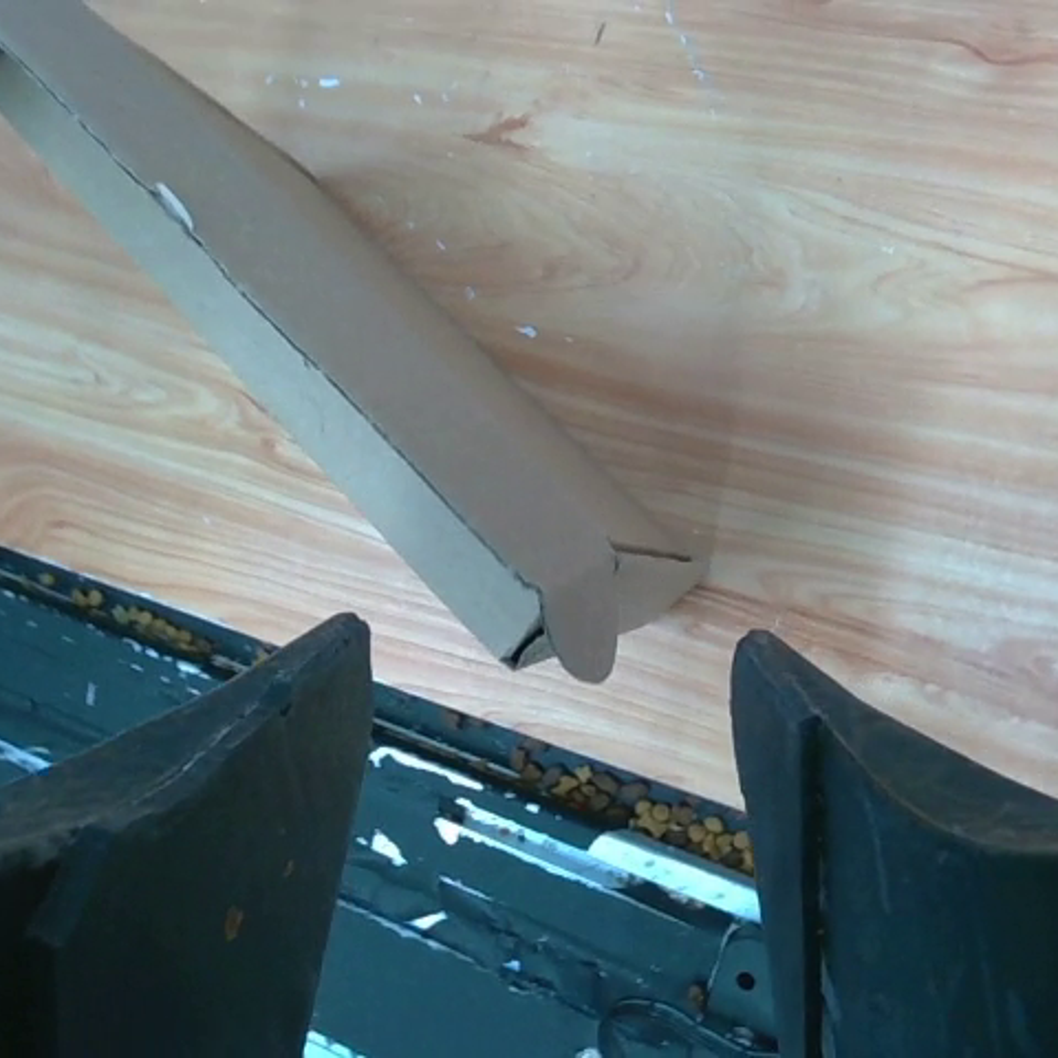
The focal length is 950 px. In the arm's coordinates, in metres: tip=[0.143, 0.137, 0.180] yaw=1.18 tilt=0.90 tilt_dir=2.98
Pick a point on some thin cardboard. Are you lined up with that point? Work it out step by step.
Thin cardboard: pixel (534, 545)
Going straight down, the gripper lands at: (717, 571)
Gap right in the image ~ -0.017 m
Gap up in the image ~ 0.012 m
Image right, in the arm's axes = (cos(yaw), sin(yaw)) = (cos(1.18), sin(1.18)) = (0.381, 0.925)
Image up, in the arm's axes = (-sin(yaw), cos(yaw)) = (-0.925, 0.381)
Move = gap right * image right + gap up * image up = -0.017 * (0.381, 0.925) + 0.012 * (-0.925, 0.381) = (-0.018, -0.011) m
Goal = tip + move = (0.143, 0.137) + (-0.018, -0.011) = (0.125, 0.126) m
Length of the move = sqrt((-0.018)**2 + (-0.011)**2) = 0.021 m
Lined up (within 0.02 m)? 0.021 >= 0.02, so no
